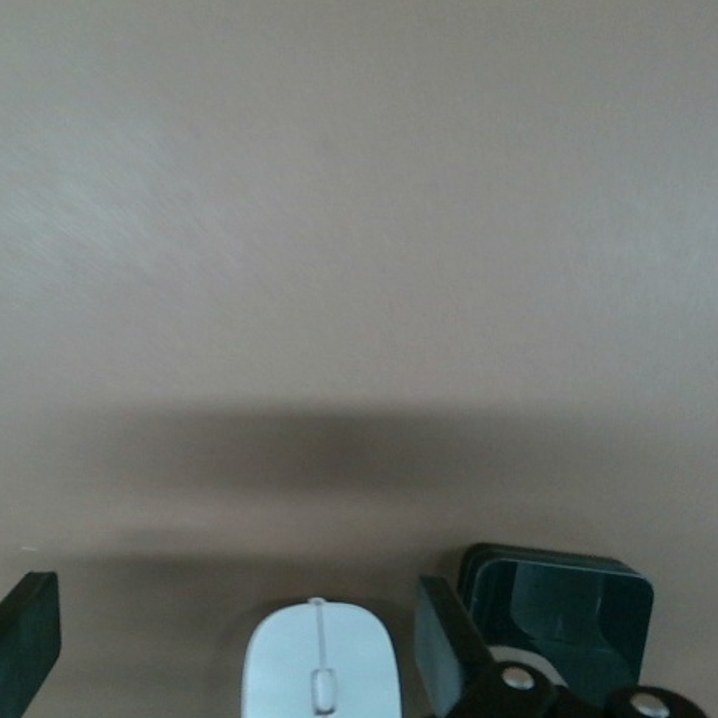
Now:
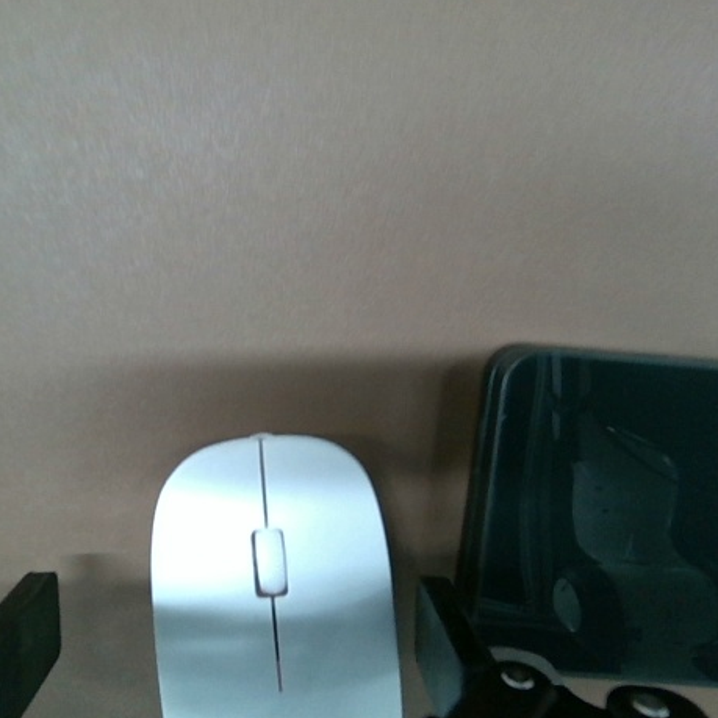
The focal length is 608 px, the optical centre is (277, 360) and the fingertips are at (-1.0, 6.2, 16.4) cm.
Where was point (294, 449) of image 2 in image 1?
[341, 614]
